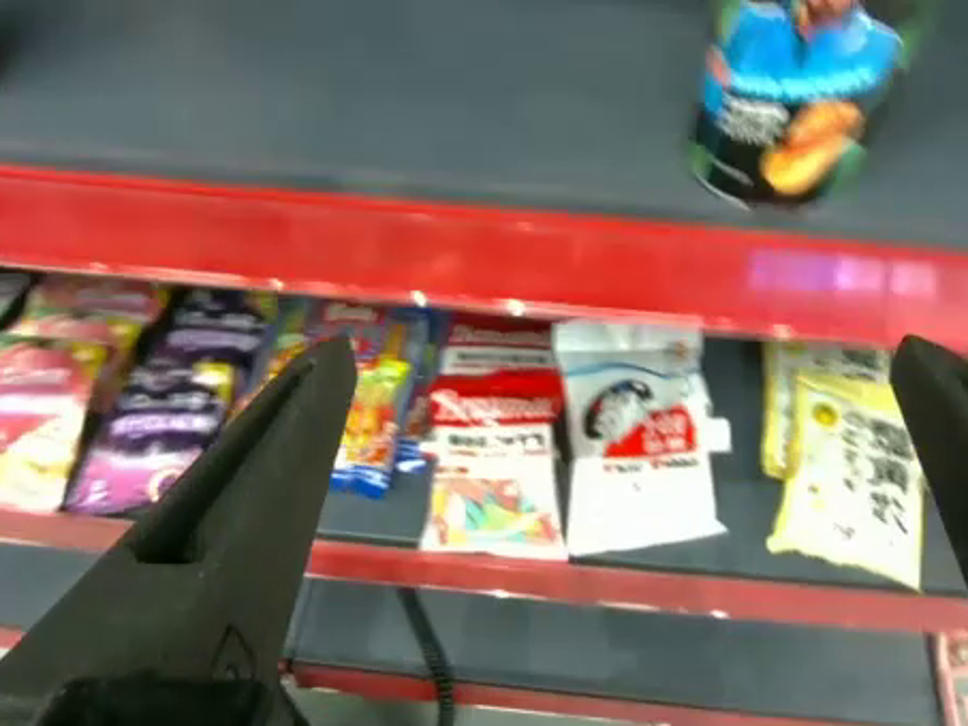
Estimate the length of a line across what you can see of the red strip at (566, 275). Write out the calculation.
Physical span ≈ 3.9 cm
Opposite edges: (563, 315), (572, 215)
Apparent span = sqrt((572 - 563)^2 + (315 - 215)^2) = 100 px
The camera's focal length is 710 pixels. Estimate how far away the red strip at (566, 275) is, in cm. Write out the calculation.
Depth = focal length * physical span / apparent span = 710 * 3.9 / 100 = 27.7 cm
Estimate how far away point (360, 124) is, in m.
0.28
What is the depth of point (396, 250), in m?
0.27
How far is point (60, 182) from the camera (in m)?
0.26
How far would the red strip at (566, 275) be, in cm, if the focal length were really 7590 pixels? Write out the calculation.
Depth = focal length * physical span / apparent span = 7590 * 3.9 / 100 = 296.0 cm
